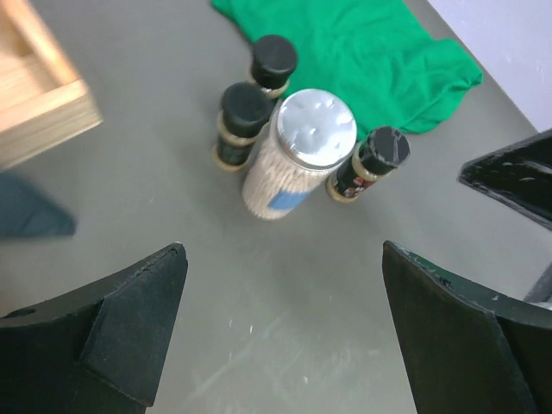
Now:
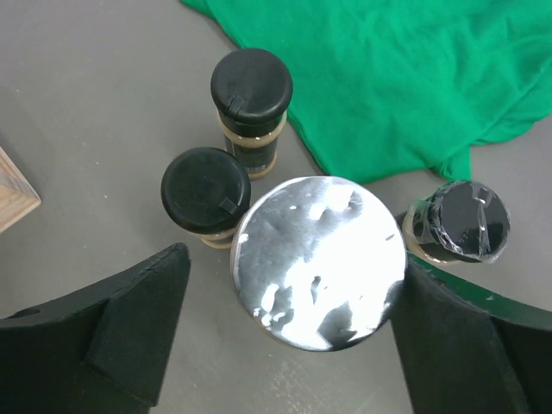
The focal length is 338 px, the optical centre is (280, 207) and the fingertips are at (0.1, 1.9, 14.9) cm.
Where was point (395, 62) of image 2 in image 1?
[354, 70]
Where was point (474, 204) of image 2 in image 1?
[392, 137]
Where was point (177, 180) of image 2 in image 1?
[234, 94]
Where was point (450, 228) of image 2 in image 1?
[378, 147]
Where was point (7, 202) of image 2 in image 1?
[85, 113]
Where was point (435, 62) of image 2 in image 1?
[379, 75]
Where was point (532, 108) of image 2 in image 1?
[436, 113]
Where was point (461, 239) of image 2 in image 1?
[384, 153]
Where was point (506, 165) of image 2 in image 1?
[419, 148]
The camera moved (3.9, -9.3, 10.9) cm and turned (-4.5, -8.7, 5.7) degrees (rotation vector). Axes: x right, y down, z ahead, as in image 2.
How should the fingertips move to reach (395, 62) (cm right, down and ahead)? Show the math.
In image 1: (354, 70)
Lens distortion: small
With the camera's turn undone = (354, 70) rotated by (4.5, 8.7, -5.7) degrees = (397, 21)
Disparity in y = 21 - 62 = -41 px
Pixels from centre = 21 - 207 = -186 px
Depth = (focal length * move down - pixels from centre * move ahead) / disparity = (338 * (-9.3) - (-186) * 10.9) / (-41) = (-3143.4 - (-2027.4)) / (-41) = -1116 / (-41) = 27.2 cm
Right of the camera = (x - centre x) * depth / focal length = (395 - 280) * 27.2 / 338 = 9.3 cm
Down from the camera = (y - centre y) * depth / focal length = (62 - 207) * 27.2 / 338 = -11.7 cm
From the fingertips = (right, down, depth) - fingertips = (9.3, -11.7, 27.2) - (0.1, 1.9, 14.9) = (9.2, -13.6, 12.3) cm
Between the fingers? no
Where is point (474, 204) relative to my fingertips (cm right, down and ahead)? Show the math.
In image 1: (392, 137)
Lens distortion: small
With the camera's turn undone = (392, 137) rotated by (4.5, 8.7, -5.7) degrees = (446, 89)
Disparity in y = 89 - 204 = -115 px
Pixels from centre = 89 - 207 = -118 px
Depth = (focal length * move down - pixels from centre * move ahead) / disparity = (338 * (-9.3) - (-118) * 10.9) / (-115) = (-3143.4 - (-1286.2)) / (-115) = -1857.2 / (-115) = 16.1 cm
Right of the camera ~ 9.4 cm
Down from the camera ~ -0.1 cm
From the fingertips = (right, down, depth) - fingertips = (9.4, -0.1, 16.1) - (0.1, 1.9, 14.9) = (9.3, -2.0, 1.2) cm
Between the fingers? no
